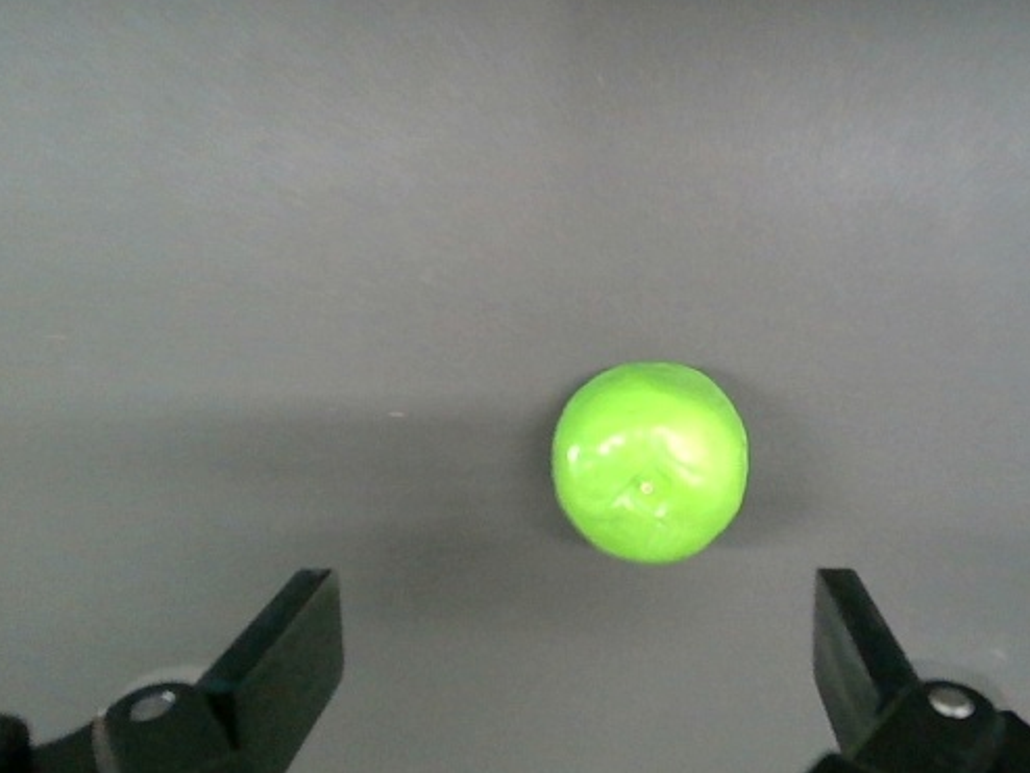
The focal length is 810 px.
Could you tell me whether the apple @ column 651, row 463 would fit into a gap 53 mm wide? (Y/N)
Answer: N
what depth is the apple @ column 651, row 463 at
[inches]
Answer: It's about 11 in away.
